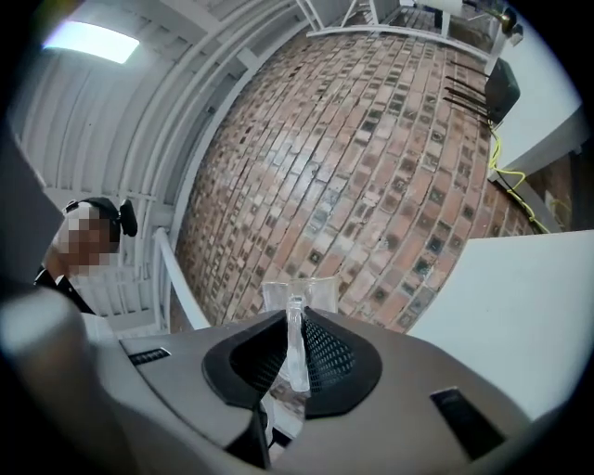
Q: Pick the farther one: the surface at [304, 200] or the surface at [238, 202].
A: The surface at [238, 202].
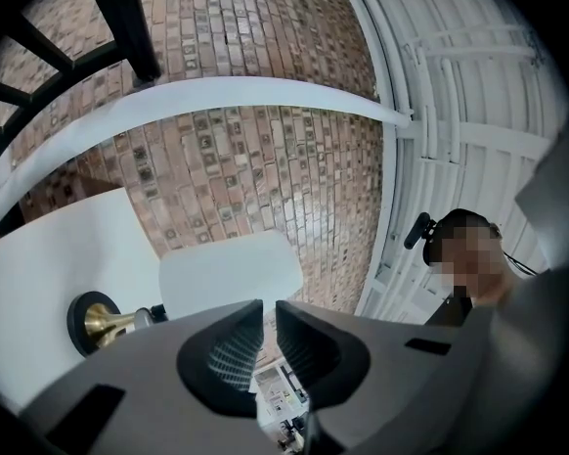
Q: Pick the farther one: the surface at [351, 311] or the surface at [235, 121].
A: The surface at [351, 311].
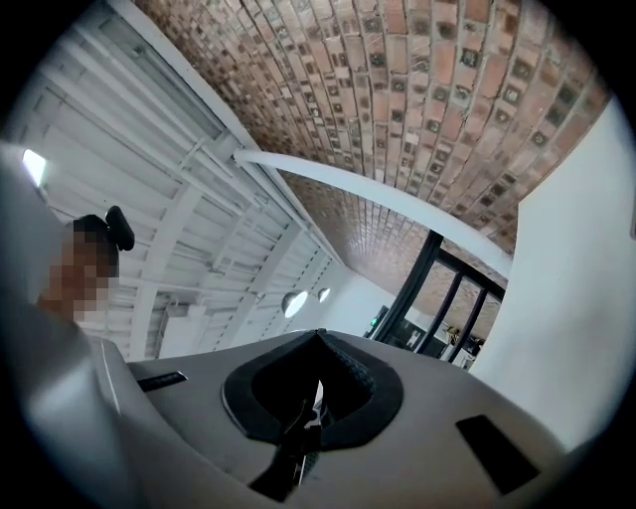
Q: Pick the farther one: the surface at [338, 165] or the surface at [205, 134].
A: The surface at [205, 134].
